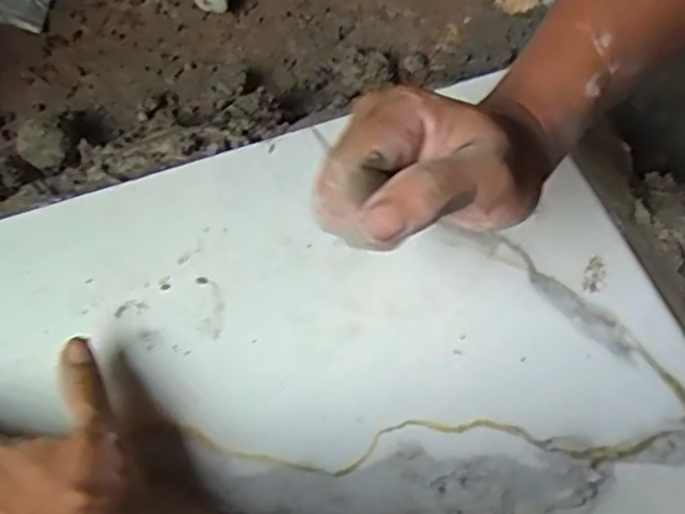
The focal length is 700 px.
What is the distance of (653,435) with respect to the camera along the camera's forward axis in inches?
13.82

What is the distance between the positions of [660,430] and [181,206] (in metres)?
0.30

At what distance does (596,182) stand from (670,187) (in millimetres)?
59

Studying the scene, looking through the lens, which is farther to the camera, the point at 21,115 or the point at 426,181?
the point at 21,115

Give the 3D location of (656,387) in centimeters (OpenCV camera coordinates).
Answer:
(16.5, 6.9, 36.3)

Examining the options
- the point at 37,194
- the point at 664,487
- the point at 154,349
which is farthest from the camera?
the point at 37,194

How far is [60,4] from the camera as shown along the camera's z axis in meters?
0.61

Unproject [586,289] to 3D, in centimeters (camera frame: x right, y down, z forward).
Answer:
(13.8, 1.8, 39.1)

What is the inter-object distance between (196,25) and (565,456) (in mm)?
460

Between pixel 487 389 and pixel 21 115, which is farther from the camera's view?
pixel 21 115

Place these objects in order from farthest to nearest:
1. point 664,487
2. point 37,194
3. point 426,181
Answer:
point 37,194, point 664,487, point 426,181

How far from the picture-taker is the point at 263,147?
0.45 meters

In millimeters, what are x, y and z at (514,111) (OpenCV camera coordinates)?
(77, -65, 307)

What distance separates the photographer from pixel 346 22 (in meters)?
0.59

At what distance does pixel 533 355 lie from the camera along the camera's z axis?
374 millimetres

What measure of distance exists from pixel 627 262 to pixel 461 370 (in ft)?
0.39

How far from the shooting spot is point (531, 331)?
37.9 cm

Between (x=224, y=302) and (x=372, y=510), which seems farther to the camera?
(x=224, y=302)

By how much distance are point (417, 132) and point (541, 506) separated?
7.63 inches

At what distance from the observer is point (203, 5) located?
1.950ft

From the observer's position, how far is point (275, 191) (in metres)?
0.43

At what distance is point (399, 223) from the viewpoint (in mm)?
257

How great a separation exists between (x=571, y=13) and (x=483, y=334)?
0.17 m
